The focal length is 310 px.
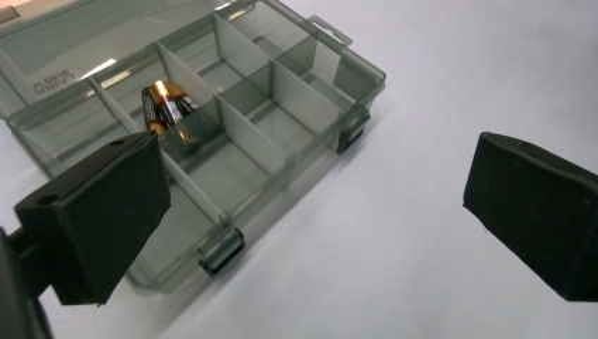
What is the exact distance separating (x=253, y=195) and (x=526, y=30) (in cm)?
35.2

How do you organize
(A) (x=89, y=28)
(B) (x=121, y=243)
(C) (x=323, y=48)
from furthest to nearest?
1. (A) (x=89, y=28)
2. (C) (x=323, y=48)
3. (B) (x=121, y=243)

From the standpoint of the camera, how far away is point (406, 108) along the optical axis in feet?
0.826

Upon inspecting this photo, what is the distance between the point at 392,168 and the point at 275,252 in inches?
4.08

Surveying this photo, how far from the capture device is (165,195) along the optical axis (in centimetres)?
8.6

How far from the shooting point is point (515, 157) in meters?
0.071

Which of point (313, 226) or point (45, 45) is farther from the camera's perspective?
point (45, 45)

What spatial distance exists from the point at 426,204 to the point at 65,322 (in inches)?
8.82

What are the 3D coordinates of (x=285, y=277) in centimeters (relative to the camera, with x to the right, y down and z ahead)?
(-0.7, 6.4, 17.9)

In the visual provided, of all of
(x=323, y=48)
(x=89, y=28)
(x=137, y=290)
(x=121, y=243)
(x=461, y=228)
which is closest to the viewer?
(x=121, y=243)

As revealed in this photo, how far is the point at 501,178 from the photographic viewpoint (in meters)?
0.076

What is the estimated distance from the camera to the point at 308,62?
24.6 cm

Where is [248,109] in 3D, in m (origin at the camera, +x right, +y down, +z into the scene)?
(-0.036, -0.044, 0.227)

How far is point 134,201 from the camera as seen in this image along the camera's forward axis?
0.240 ft

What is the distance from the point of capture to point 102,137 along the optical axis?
212mm

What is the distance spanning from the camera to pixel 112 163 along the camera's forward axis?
0.067 metres

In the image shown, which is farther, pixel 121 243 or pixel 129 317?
pixel 129 317

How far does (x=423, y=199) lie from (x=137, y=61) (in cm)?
21.8

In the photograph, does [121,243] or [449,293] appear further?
[449,293]

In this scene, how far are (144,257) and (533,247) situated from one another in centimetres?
18.3

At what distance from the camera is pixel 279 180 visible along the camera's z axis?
6.85 inches

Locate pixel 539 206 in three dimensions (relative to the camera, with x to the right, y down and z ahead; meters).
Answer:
(0.053, 0.008, 0.066)
